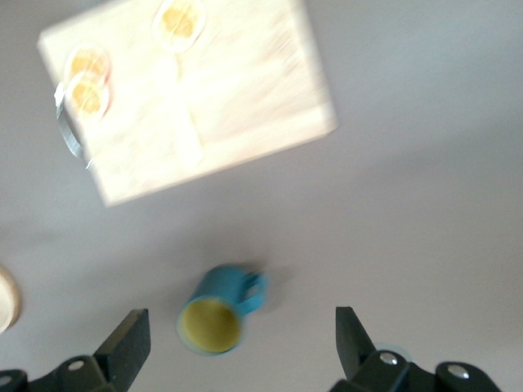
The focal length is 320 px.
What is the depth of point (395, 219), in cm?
42.7
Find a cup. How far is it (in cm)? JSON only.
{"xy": [230, 293], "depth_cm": 38.8}
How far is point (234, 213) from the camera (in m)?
0.440
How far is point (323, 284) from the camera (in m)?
0.454
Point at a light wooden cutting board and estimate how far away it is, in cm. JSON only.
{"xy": [246, 93], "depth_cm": 39.2}
